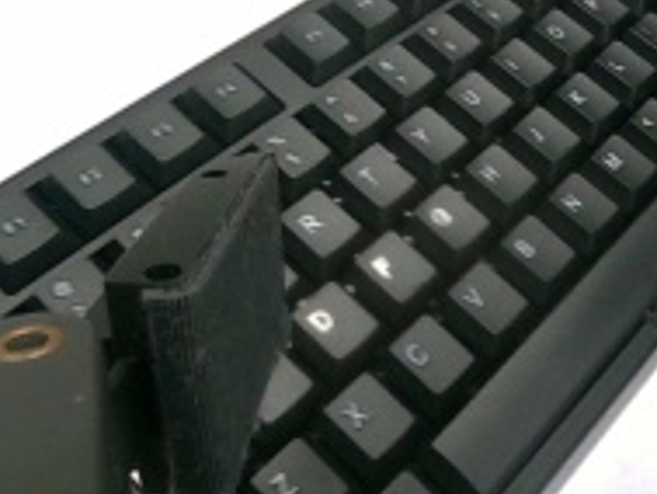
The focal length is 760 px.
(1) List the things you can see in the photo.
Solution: A black keyboard on a white surface and the dark fingers of a gripper.
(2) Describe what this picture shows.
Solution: A close, angled view of a black computer keyboard with pale lettering, with part of a dark gripper in front of it at the lower left.
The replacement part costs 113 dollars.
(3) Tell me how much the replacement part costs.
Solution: 113 dollars
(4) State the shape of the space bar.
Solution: A long, narrow rectangle.
(5) Quick one: depth of the keyboard seen at [505, 126]? (in cm)
Solution: About 19.2 cm
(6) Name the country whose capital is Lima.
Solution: Peru
